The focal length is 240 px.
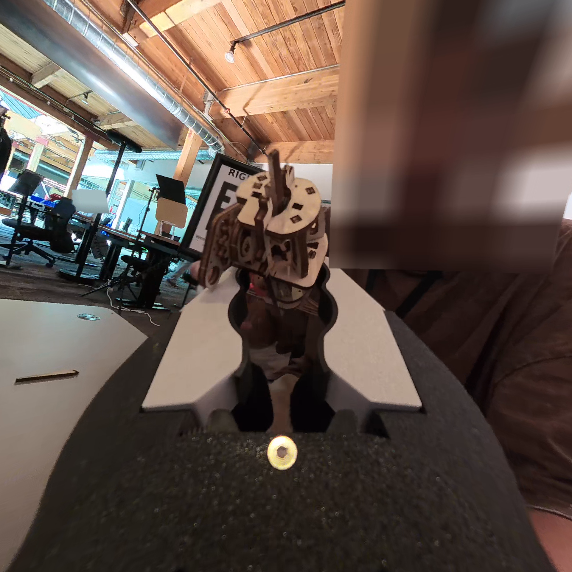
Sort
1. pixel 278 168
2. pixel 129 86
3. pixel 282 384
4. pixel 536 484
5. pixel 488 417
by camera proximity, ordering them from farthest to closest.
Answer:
pixel 129 86 > pixel 282 384 > pixel 488 417 > pixel 536 484 > pixel 278 168

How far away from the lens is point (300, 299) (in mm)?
129

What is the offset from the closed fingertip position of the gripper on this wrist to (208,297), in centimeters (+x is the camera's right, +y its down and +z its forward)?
(-3.3, 1.9, -5.1)

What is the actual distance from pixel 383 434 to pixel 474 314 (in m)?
0.359

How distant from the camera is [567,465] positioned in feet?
0.694

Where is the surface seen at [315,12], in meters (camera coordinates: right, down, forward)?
(0.284, -2.598, 2.276)

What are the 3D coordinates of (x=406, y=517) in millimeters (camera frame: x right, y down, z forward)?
(21, 40, 42)

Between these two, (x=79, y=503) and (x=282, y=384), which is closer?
(x=79, y=503)

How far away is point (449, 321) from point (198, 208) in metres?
0.660

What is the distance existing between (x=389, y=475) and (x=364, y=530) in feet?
0.034

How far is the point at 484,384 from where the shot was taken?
0.322 metres

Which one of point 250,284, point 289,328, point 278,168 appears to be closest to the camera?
point 278,168

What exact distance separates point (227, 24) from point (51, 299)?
3512mm

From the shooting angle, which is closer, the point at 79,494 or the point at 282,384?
the point at 79,494

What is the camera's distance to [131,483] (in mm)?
45

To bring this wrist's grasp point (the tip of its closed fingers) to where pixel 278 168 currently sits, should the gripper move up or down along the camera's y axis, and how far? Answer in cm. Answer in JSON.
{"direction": "up", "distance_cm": 3.3}

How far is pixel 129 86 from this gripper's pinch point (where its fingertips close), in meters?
4.742

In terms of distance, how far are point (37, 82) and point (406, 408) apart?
25.749 ft

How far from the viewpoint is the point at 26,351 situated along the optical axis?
0.980 ft

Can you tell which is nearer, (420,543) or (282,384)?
(420,543)

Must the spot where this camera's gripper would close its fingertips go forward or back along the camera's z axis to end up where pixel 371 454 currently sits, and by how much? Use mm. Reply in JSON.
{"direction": "back", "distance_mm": 103}

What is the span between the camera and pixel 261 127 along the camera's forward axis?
439.9cm

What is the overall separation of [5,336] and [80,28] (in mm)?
3895

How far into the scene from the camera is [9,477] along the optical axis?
16.0 centimetres

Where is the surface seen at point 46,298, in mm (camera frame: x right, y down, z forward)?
(-2193, 111, 2198)

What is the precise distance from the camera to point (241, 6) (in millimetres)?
2518

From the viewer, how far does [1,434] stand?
18.6 cm
